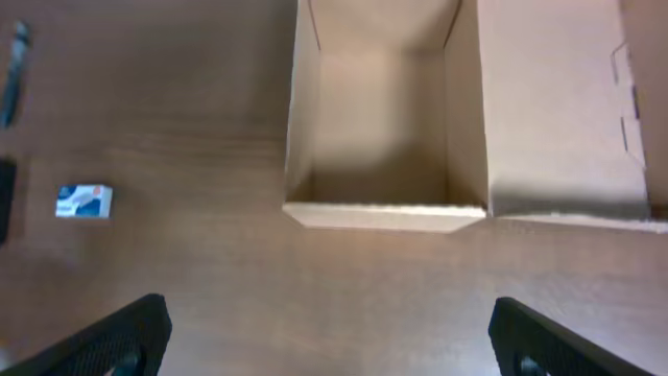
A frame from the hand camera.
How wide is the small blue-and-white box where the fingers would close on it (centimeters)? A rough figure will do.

Around 3 cm.

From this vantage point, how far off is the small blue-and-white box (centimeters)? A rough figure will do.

Around 34 cm.

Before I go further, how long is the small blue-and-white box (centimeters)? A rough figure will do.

Around 5 cm.

